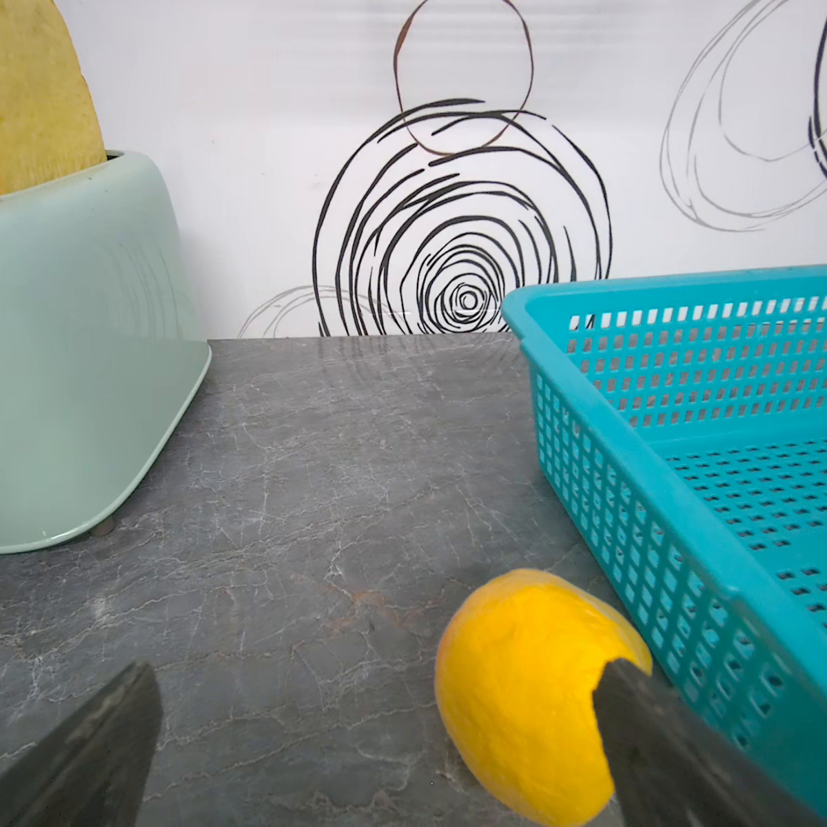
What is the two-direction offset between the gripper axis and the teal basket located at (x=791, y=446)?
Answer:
Go 0.292 m right and 0.075 m down.
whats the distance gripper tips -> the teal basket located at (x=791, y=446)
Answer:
Distance is 0.373 m.
